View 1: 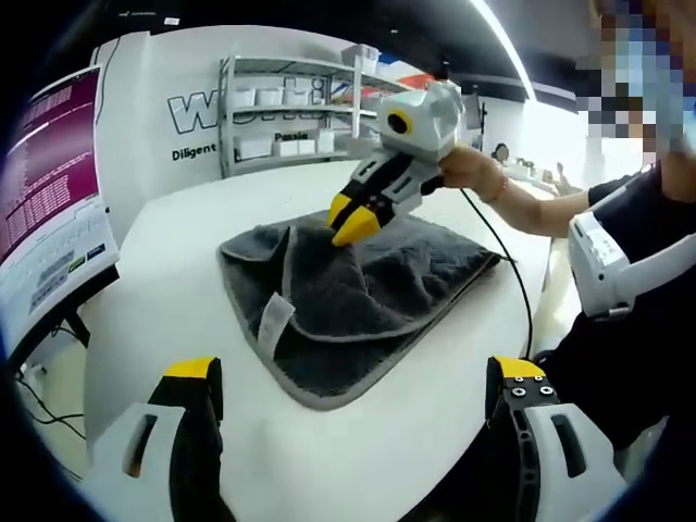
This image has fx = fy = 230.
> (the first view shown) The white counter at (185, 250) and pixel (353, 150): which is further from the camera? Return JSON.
{"result": "pixel (353, 150)"}
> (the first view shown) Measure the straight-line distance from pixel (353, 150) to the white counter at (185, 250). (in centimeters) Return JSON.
{"result_cm": 238.1}
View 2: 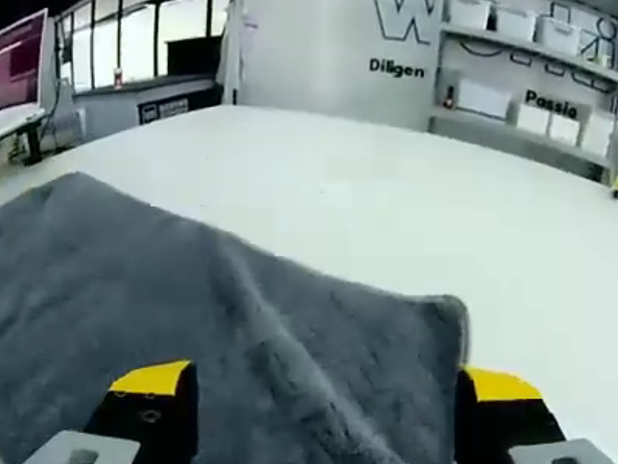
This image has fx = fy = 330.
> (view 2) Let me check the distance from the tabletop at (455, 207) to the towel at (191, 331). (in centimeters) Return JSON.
{"result_cm": 42.5}
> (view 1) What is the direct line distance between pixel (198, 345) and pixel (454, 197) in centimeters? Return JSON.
{"result_cm": 77.0}
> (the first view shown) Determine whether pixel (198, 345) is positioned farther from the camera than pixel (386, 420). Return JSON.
{"result": true}
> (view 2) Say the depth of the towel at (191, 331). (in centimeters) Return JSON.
{"result_cm": 24.3}
